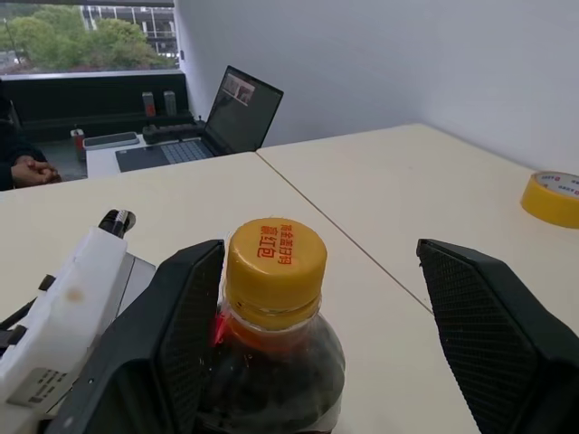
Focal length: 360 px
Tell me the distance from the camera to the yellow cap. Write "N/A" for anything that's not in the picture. 0.09m.
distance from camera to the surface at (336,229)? 0.43m.
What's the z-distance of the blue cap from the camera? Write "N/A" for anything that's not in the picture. N/A
